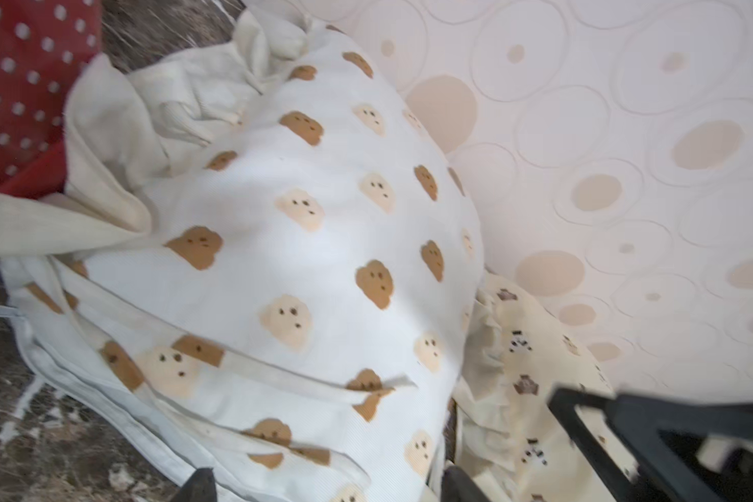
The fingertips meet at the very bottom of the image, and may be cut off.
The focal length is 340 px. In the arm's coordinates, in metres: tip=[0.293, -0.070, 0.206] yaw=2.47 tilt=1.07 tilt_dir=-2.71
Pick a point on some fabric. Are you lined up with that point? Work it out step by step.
Fabric: at (254, 298)
Where the gripper would land if lowered vertically: (146, 470)
Offset right in the picture: about 0.031 m
Offset up in the picture: about 0.101 m
Picture right, in the arm's axes = (cos(yaw), sin(yaw)) = (cos(2.47), sin(2.47)) = (-0.783, 0.622)
Picture up, in the arm's axes = (-sin(yaw), cos(yaw)) = (-0.622, -0.783)
Move = offset right * picture right + offset up * picture up = 0.031 * (-0.783, 0.622) + 0.101 * (-0.622, -0.783) = (-0.087, -0.060) m
New position = tip + move = (0.293, -0.070) + (-0.087, -0.060) = (0.206, -0.130) m
Distance to move = sqrt((-0.087)^2 + (-0.060)^2) = 0.106 m
Lined up (within 0.02 m)? 0.106 >= 0.02, so no
